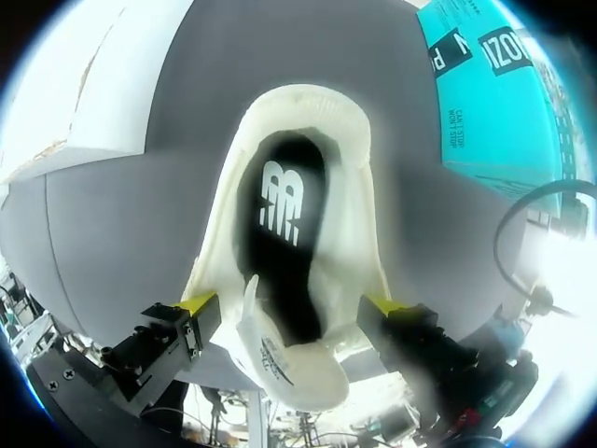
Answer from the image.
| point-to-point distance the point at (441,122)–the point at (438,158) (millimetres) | 47 |
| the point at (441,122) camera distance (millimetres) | 165 |
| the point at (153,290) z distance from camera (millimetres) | 180 |
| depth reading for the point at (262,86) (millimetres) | 143 |
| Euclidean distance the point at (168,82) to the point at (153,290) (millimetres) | 228 |
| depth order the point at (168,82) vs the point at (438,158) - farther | point at (438,158) |
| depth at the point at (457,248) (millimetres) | 221 |
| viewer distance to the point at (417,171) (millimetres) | 182 |
